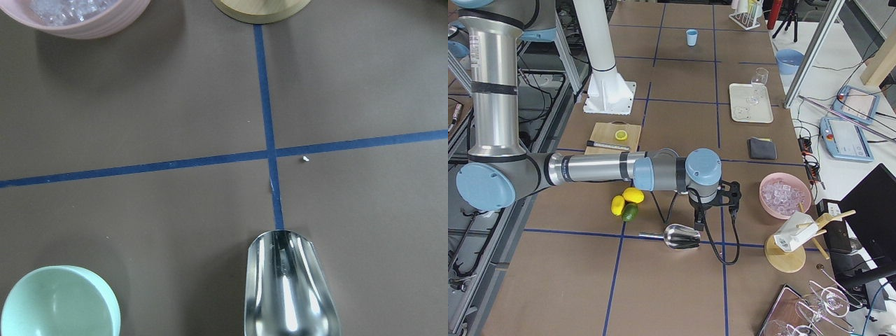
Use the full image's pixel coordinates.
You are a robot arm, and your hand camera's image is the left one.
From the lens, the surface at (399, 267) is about 14.1 inches away.
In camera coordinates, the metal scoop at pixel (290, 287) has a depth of 13.6 inches.
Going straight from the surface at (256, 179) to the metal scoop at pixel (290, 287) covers 4.9 inches.
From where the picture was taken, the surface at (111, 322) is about 14.1 inches away.
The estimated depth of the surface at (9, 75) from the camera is 17.1 inches.
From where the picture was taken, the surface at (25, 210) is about 16.6 inches away.
